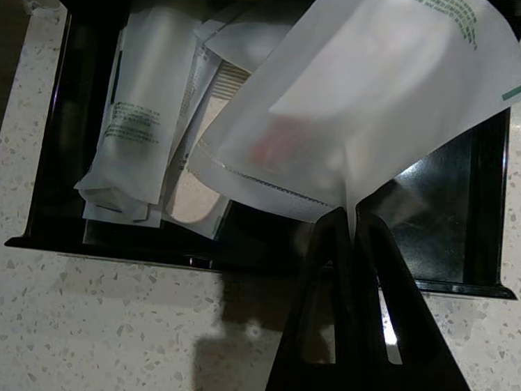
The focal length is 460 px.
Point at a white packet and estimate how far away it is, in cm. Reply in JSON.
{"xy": [136, 144], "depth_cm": 19.7}
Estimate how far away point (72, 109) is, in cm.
22.7
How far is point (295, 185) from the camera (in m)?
0.134
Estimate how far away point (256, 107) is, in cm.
13.0
